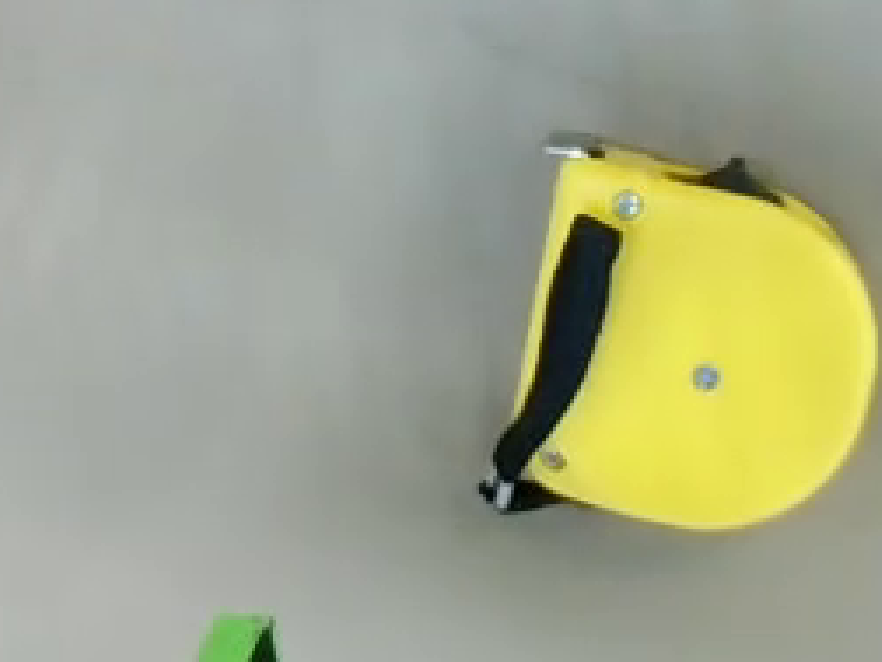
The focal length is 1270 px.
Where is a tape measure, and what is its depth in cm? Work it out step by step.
Location: (694, 355)
Endpoints: (530, 322), (877, 368)
Size in pixels = √((877 - 530)² + (368 - 322)²) = 350 px
Physical size ≈ 5.6 cm
Depth = focal length · physical size / size in pixels = 1270 · 5.6 / 350 = 20.3 cm
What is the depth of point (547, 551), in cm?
23.5
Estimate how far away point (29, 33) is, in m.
0.220
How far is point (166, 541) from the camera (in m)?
0.241
